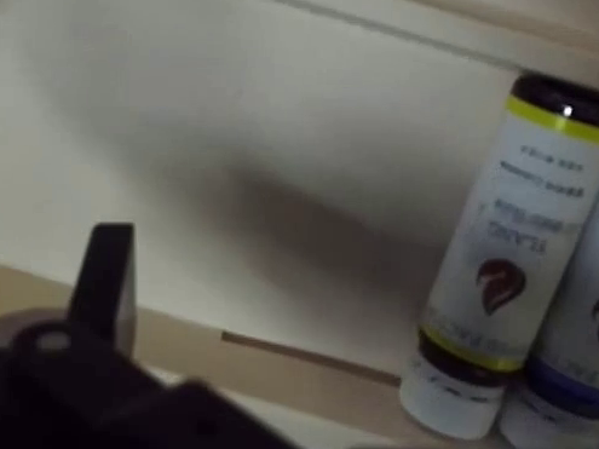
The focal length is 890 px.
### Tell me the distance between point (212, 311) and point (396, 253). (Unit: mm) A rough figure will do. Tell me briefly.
Straight line: 47 millimeters.

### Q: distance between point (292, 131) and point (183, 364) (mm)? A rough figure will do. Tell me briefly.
Approximately 59 millimeters.

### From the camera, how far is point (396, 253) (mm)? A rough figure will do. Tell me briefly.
214 millimeters or so.

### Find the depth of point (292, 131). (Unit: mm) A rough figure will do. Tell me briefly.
204 millimeters.

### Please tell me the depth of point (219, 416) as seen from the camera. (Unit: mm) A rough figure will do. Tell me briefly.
Maybe 94 millimeters.

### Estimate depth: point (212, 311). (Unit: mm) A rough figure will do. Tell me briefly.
Close to 220 millimeters.

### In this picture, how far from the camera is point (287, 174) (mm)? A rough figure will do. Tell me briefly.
Roughly 208 millimeters from the viewpoint.

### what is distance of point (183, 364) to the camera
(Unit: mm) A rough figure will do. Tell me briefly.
Looks like 205 millimeters.

